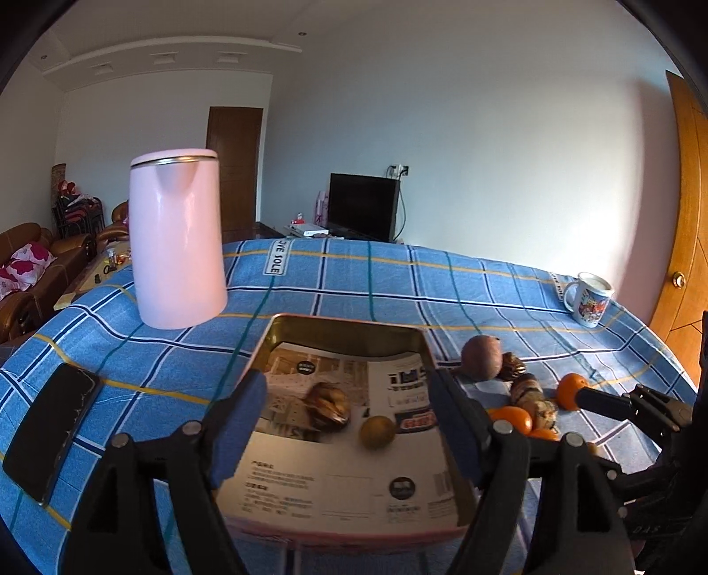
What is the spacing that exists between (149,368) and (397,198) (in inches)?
64.51

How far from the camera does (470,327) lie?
0.36 m

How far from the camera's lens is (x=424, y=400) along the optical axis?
220mm

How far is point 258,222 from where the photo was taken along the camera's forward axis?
4.26 metres

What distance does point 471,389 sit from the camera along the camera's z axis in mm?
249

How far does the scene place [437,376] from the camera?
10.6 centimetres

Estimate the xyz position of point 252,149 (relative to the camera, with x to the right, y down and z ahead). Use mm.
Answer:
(-1494, -2451, 3655)

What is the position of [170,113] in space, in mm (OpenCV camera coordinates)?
(-2531, -2728, 2539)

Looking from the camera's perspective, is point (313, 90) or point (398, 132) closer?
point (398, 132)

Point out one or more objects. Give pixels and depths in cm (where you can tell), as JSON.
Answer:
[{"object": "pink kettle", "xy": [177, 239], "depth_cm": 25.8}, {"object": "brown wrinkled fruit", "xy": [330, 403], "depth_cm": 19.7}, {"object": "printed mug", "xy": [589, 299]}, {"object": "small green-yellow fruit", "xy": [377, 432], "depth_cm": 18.0}, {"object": "brown round fruit", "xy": [482, 357], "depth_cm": 24.2}, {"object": "pink tin tray", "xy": [345, 325], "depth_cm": 26.7}]

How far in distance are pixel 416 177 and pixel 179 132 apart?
138.65 inches

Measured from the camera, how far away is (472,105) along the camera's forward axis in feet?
3.66

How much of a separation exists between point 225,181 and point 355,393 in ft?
14.35

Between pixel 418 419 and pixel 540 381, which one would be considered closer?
pixel 418 419

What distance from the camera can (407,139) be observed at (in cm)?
157.7

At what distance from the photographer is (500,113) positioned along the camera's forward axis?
1.01 metres

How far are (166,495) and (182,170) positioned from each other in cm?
29.7

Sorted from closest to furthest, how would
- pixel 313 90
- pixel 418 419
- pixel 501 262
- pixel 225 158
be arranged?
pixel 418 419 → pixel 501 262 → pixel 313 90 → pixel 225 158
